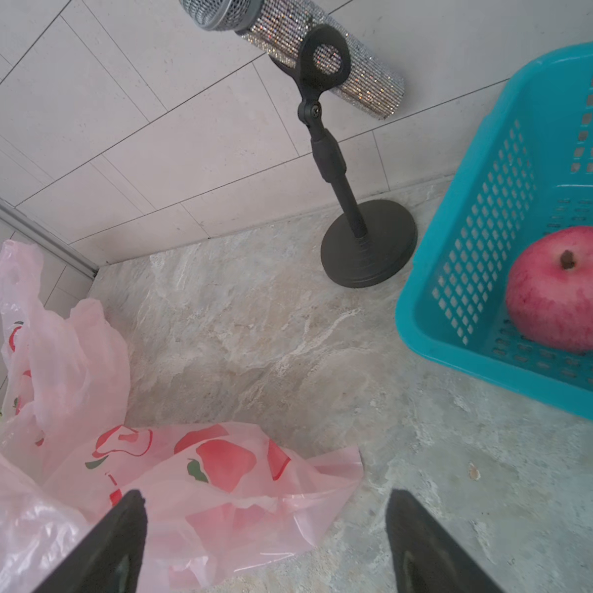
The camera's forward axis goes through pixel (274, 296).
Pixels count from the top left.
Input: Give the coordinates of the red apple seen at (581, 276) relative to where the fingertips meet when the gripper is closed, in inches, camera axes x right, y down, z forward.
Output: (8.1, -2.8, 4.8)
